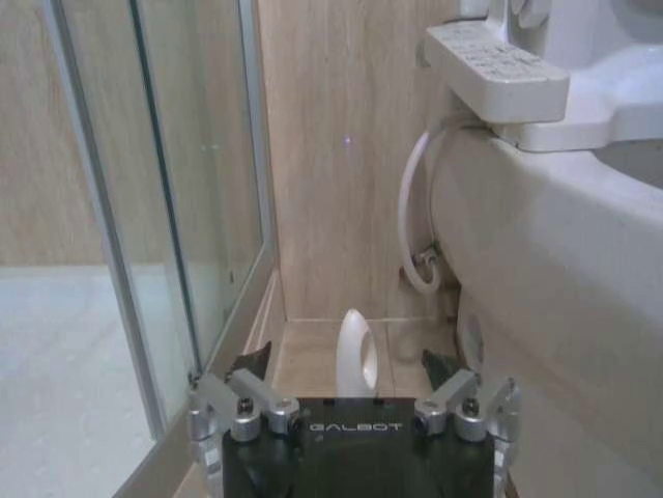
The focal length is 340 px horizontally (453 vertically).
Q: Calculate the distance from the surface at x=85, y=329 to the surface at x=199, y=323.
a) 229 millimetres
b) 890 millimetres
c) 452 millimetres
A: c
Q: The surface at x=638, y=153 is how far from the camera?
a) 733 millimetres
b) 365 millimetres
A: b
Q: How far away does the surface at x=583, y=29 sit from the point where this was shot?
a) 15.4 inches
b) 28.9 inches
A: a
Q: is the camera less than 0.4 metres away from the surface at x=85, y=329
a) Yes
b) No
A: b
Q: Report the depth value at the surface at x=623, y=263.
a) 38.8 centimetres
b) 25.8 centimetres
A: b
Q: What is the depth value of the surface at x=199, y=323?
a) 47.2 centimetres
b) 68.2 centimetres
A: a
